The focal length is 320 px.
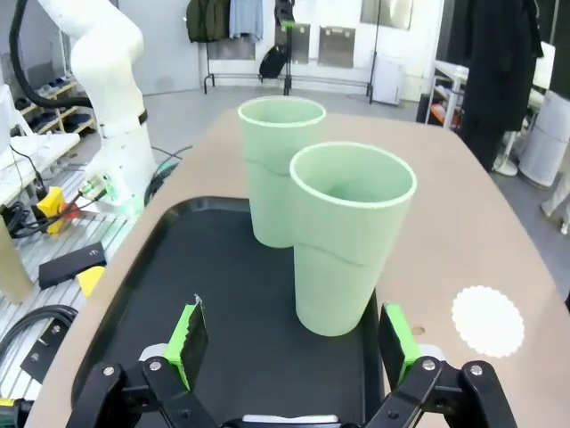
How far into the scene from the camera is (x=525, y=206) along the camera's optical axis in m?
1.99

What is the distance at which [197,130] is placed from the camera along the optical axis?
2765 millimetres

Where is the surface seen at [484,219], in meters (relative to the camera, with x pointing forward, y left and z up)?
(0.440, -0.307, 0.009)

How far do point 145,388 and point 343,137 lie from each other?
0.62m

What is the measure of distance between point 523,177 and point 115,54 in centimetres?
307.8

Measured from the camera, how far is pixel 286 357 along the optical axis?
0.27m

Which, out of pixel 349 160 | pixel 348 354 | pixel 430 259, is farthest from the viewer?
pixel 430 259

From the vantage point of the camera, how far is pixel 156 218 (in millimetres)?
418

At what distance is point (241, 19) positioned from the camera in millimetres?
3058

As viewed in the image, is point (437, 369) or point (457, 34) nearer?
point (437, 369)

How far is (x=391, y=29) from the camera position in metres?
3.15

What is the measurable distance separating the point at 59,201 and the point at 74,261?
0.576ft

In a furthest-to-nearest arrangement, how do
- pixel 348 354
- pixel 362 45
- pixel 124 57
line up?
pixel 362 45
pixel 124 57
pixel 348 354

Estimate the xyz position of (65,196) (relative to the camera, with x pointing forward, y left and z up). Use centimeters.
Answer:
(69.1, 56.6, 7.5)

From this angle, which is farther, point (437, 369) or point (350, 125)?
point (350, 125)

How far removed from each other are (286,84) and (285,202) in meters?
3.62

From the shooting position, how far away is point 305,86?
3.70 m

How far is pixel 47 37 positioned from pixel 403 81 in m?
3.94

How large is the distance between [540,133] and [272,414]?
2.92 m

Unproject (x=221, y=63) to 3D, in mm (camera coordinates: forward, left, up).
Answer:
(3577, 803, 1987)

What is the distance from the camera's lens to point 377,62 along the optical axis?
129.19 inches

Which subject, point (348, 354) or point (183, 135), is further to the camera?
point (183, 135)

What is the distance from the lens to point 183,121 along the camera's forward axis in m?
2.93
